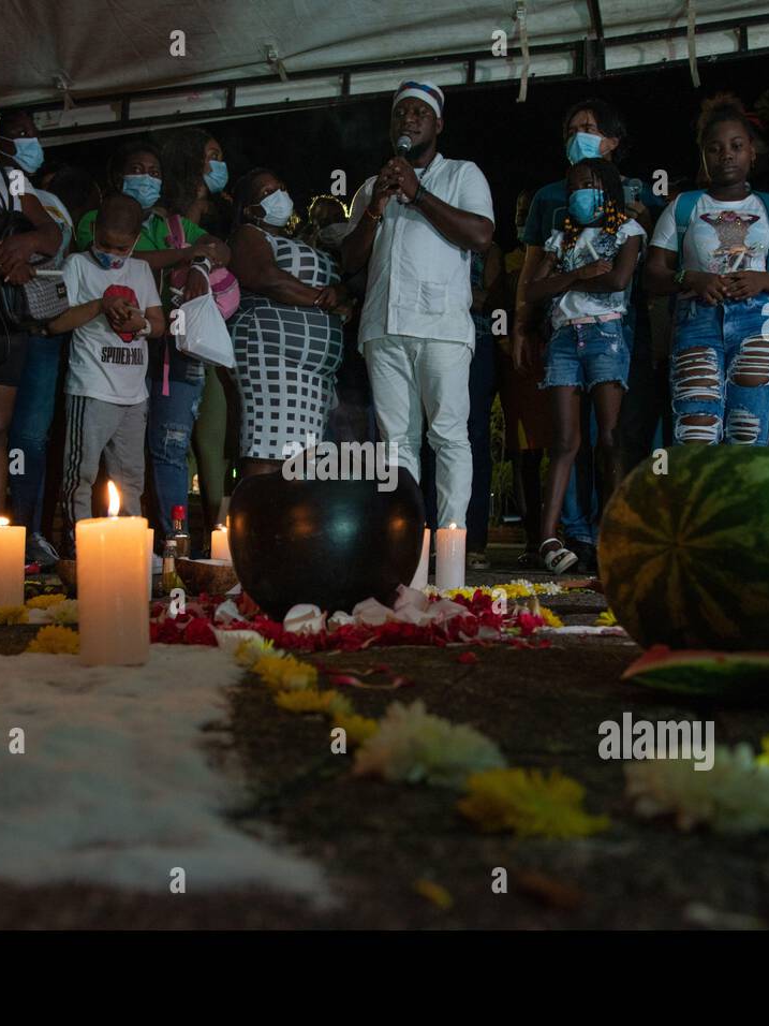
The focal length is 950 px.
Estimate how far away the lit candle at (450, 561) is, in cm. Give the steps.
Edges: (451, 525), (449, 589)
Actual size ≈ 24.4 cm
Size in the image = √((451 - 449)² + (589 - 525)²) = 64 px
Depth = focal length · actual size / size in the image = 950 · 24.4 / 64 = 362.2 cm
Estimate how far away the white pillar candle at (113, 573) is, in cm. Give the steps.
Edges: (113, 481), (113, 665)
Actual size ≈ 39.3 cm
Size in the image = 665 - 481 = 184 px
Depth = focal length · actual size / size in the image = 950 · 39.3 / 184 = 202.9 cm
